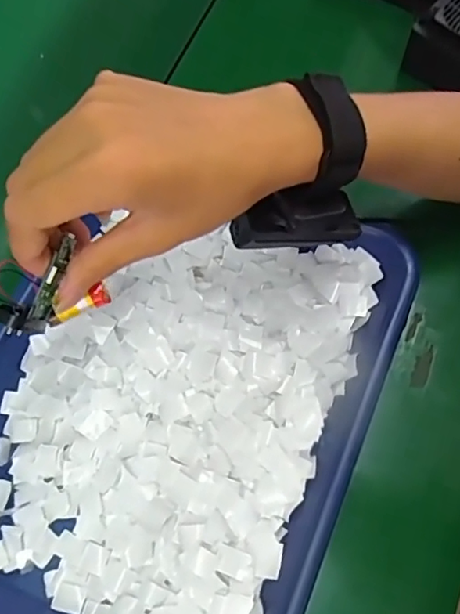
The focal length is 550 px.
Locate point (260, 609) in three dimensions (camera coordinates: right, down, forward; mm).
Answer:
(18, 175, 325)

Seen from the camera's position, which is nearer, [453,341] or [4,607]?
[4,607]

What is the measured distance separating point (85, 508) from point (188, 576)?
7.7 cm

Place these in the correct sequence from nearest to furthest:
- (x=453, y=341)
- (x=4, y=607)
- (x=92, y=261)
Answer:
(x=92, y=261) < (x=4, y=607) < (x=453, y=341)

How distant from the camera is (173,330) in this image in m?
0.384

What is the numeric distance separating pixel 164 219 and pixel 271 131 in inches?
2.53

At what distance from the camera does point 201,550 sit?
33.7 cm

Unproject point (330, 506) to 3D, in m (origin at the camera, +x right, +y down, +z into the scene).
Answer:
(0.063, 0.125, 0.349)

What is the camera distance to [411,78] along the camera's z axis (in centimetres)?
46.8

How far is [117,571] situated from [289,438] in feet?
0.436

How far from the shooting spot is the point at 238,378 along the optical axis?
1.220ft

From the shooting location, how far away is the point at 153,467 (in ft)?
1.179

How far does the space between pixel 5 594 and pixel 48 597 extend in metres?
0.026

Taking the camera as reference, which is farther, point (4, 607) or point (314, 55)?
point (314, 55)

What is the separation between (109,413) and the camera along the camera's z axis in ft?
1.231

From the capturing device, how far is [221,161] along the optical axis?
0.782 feet

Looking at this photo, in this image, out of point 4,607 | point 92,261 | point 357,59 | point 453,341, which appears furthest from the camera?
point 357,59

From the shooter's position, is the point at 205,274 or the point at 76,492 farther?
the point at 205,274

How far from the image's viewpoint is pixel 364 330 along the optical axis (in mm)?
380

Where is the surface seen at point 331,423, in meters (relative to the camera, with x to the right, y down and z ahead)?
(0.067, 0.076, 0.364)

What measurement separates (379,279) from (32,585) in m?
0.300

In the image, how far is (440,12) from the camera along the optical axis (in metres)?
0.416
